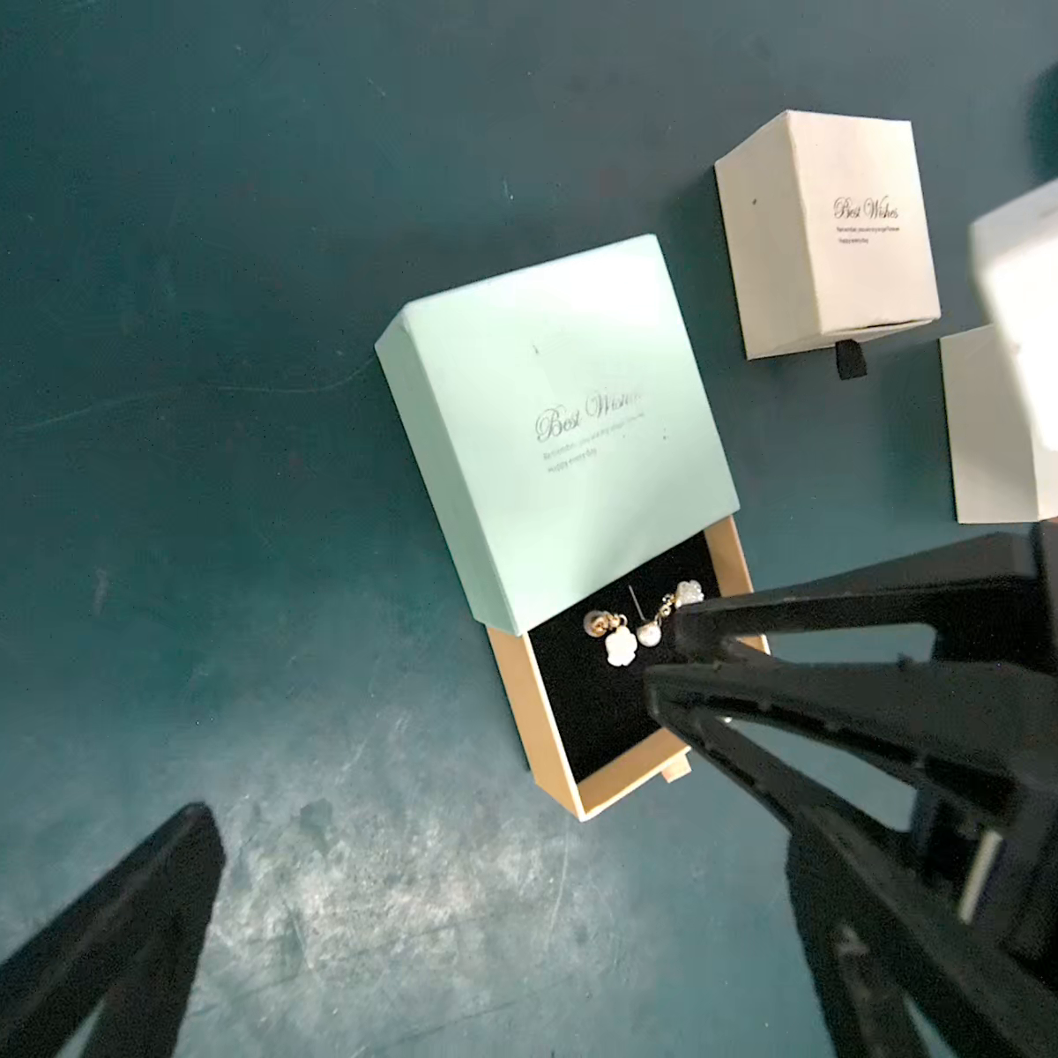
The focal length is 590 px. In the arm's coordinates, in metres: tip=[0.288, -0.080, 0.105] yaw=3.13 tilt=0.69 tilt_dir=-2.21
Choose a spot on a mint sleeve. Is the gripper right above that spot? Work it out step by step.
Mint sleeve: at (548, 431)
Going straight down, the gripper lands at: (374, 714)
Error right in the picture ≈ 0.039 m
Error up in the picture ≈ 0.077 m
Picture right, in the arm's axes = (cos(yaw), sin(yaw)) = (cos(3.13), sin(3.13)) = (-1.000, 0.012)
Picture up, in the arm's axes = (-sin(yaw), cos(yaw)) = (-0.012, -1.000)
Move = error right × picture right + error up × picture up = 0.039 × (-1.000, 0.012) + 0.077 × (-0.012, -1.000) = (-0.040, -0.077) m
Target = tip + move = (0.288, -0.080) + (-0.040, -0.077) = (0.248, -0.157) m
Distance to move = √((-0.040)² + (-0.077)²) = 0.087 m
Lined up (within 0.02 m)? 0.087 ≥ 0.02, so no
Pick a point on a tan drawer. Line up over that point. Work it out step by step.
Tan drawer: at (593, 714)
Going straight down, the gripper lands at: (374, 714)
Error right in the picture ≈ 0.072 m
Error up in the picture ≈ -0.006 m
Picture right, in the arm's axes = (cos(yaw), sin(yaw)) = (cos(3.13), sin(3.13)) = (-1.000, 0.012)
Picture up, in the arm's axes = (-sin(yaw), cos(yaw)) = (-0.012, -1.000)
Move = error right × picture right + error up × picture up = 0.072 × (-1.000, 0.012) + (-0.006) × (-0.012, -1.000) = (-0.072, 0.007) m
Target = tip + move = (0.288, -0.080) + (-0.072, 0.007) = (0.216, -0.073) m
Distance to move = √((-0.072)² + 0.007²) = 0.072 m
Lined up already (within 0.02 m)? 0.072 ≥ 0.02, so no
